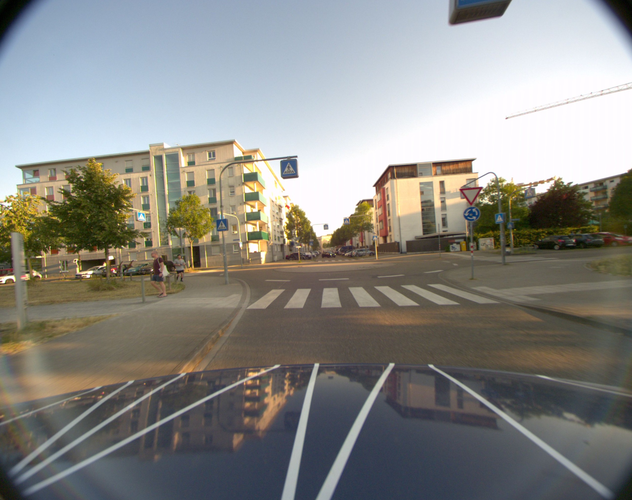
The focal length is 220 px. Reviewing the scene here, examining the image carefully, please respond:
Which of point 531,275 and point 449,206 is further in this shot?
point 449,206

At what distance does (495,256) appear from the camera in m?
22.0

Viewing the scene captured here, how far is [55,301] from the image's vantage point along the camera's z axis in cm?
984

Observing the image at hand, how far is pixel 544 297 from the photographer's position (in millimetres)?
6240

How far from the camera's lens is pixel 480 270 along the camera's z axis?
13.0 metres

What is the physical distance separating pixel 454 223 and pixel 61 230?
43.9 meters

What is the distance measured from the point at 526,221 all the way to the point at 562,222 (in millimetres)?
4853

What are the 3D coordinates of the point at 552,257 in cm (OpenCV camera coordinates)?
(1864, 40, 1760)

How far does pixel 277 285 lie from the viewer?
1107 centimetres

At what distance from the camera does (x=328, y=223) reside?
37.3m

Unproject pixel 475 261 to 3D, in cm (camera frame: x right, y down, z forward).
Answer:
(1351, 73, 1901)

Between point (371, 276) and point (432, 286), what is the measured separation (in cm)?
378

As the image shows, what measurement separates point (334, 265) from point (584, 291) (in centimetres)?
1650

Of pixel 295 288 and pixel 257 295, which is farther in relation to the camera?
pixel 295 288

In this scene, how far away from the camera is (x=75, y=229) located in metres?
10.6

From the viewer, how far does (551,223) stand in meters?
30.3

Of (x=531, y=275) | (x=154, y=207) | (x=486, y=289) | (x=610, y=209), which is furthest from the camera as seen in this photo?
(x=154, y=207)

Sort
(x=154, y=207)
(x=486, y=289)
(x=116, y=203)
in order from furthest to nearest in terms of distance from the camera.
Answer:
(x=154, y=207), (x=116, y=203), (x=486, y=289)

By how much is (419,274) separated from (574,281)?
19.9 ft

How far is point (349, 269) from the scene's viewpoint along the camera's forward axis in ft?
57.4

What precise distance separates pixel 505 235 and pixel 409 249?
38.4 ft

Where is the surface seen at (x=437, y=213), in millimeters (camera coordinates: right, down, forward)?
(20038, -6522, 36914)

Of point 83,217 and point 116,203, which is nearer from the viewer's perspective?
point 83,217
